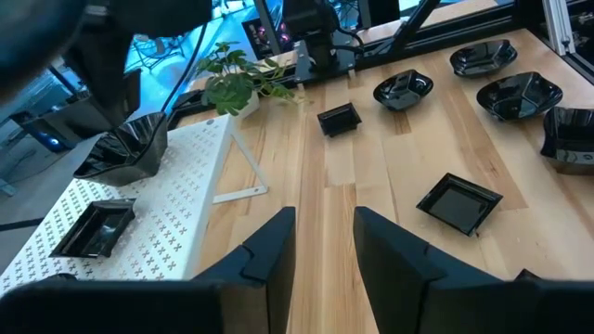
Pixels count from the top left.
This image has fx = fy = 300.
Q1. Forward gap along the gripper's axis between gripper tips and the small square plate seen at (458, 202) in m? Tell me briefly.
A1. 0.204 m ahead.

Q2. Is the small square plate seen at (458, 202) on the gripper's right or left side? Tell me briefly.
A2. Hmm, right.

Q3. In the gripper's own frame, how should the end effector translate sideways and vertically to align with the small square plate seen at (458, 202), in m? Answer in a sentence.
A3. Shift 0.167 m to the right and 0.092 m down.

